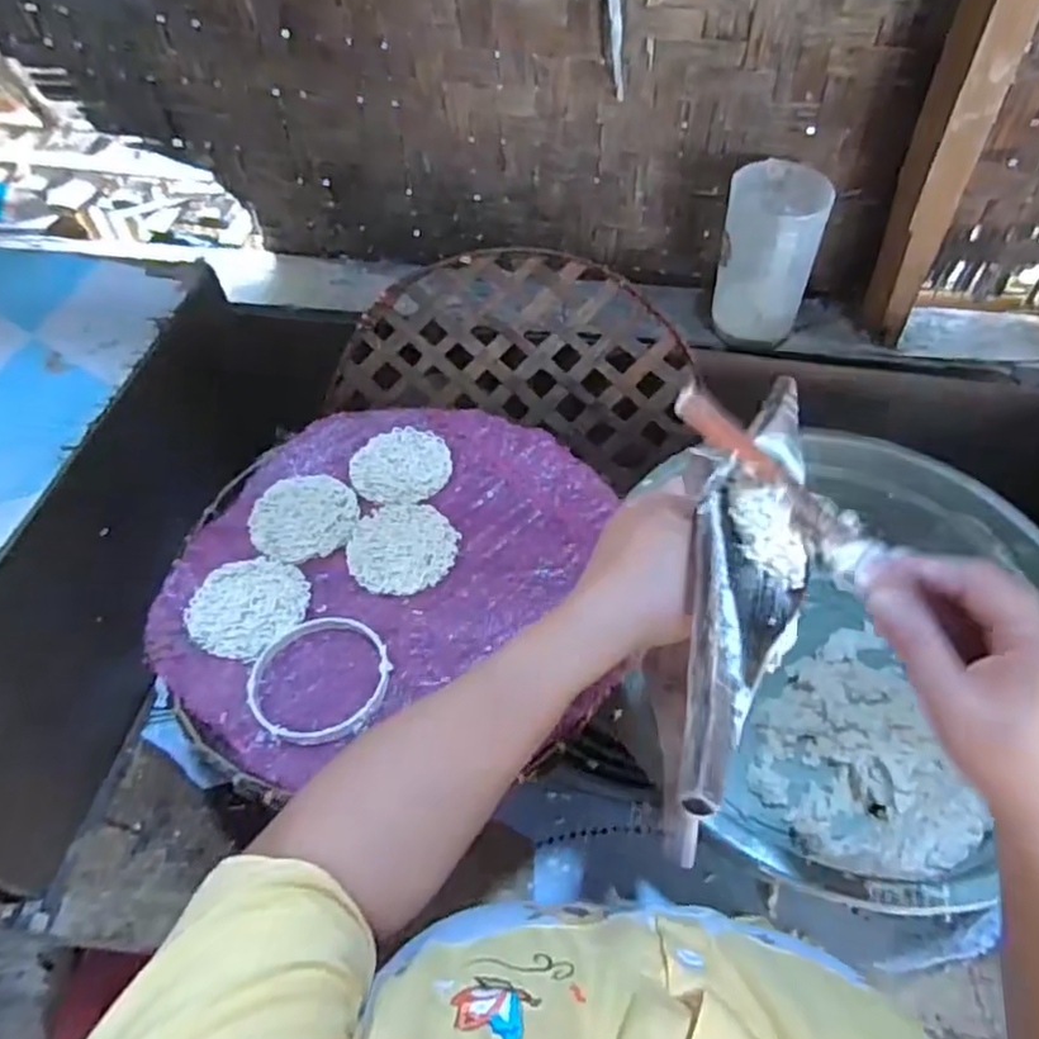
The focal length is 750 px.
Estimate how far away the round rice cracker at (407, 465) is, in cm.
62.9
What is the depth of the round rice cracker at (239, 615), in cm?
54.2
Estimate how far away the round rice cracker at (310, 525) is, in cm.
59.6
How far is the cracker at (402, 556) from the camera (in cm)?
57.7
